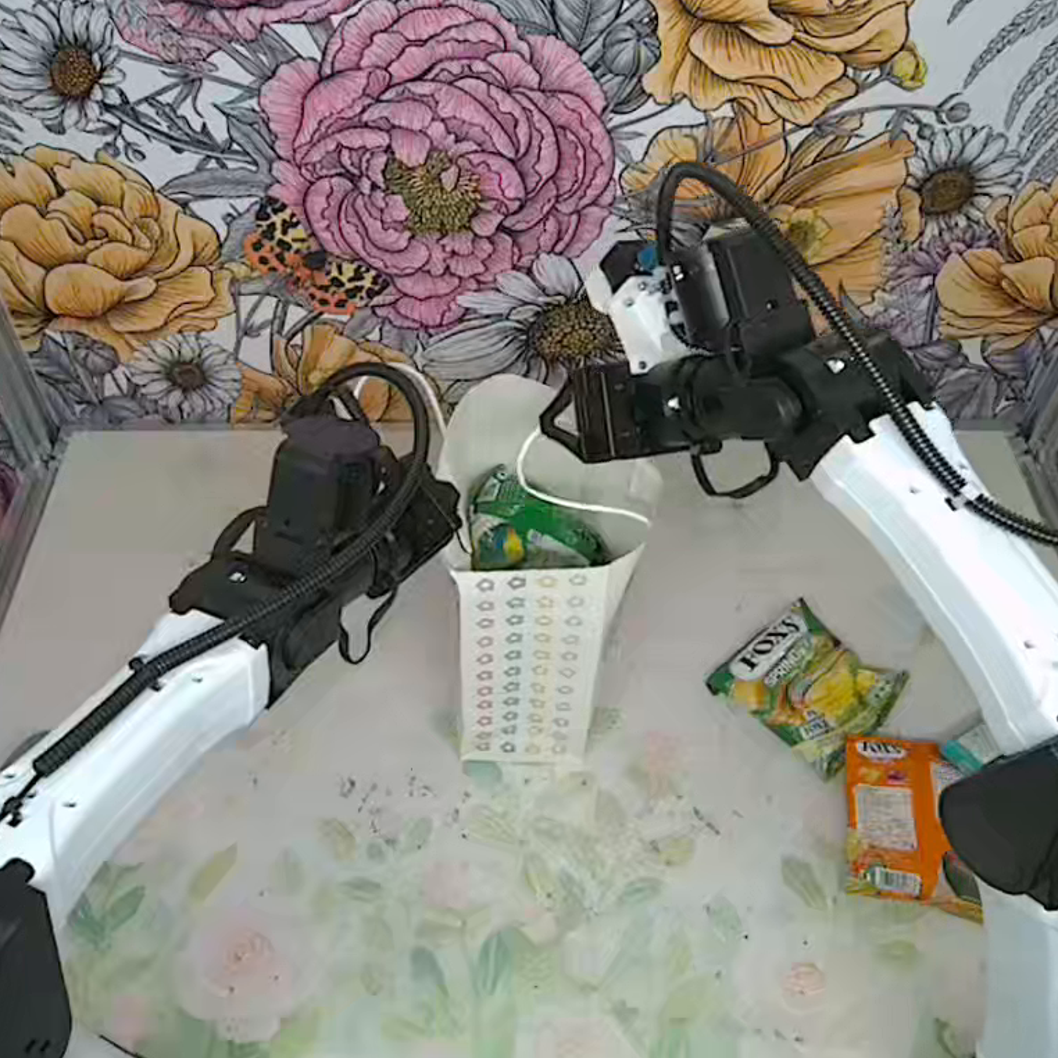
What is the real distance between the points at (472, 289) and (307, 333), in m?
0.196
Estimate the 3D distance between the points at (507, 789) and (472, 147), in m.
0.602
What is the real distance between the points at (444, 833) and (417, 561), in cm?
29.7
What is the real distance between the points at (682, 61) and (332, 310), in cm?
44.0
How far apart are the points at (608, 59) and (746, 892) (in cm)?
73.9
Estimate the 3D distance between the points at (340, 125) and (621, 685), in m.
0.594
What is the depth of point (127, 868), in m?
0.904
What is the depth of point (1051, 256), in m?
1.106
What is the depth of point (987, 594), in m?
0.523
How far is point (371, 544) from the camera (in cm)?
60.8
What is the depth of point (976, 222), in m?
1.073
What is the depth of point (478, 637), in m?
0.822
